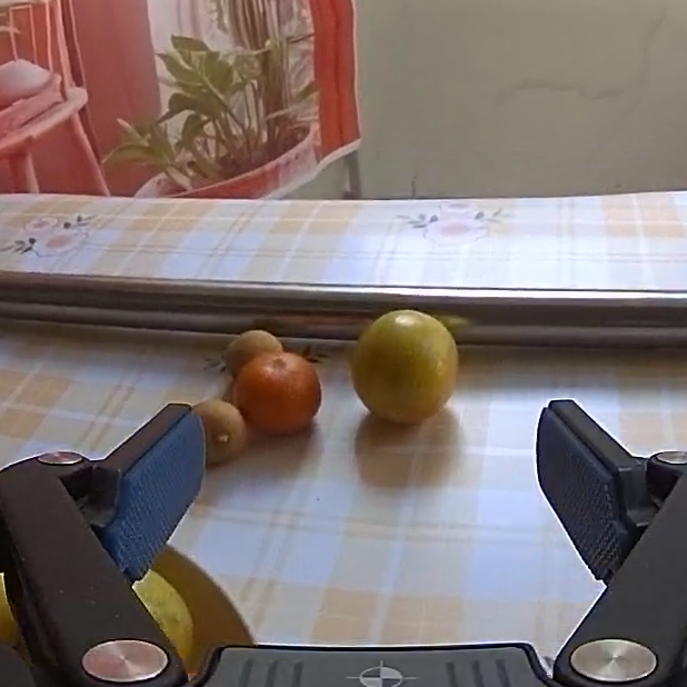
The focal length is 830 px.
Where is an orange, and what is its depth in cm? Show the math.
Pixel: (276, 391)
Endpoints: (232, 392), (320, 392)
Apparent size = 320 - 232 = 88 px
Physical size: about 3.7 cm
Distance from the camera = focal length * physical size / apparent size = 830 * 3.7 / 88 = 34.9 cm
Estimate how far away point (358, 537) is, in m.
0.297
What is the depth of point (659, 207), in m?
0.506
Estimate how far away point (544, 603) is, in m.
0.260
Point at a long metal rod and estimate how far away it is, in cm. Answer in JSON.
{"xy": [307, 311], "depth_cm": 39.9}
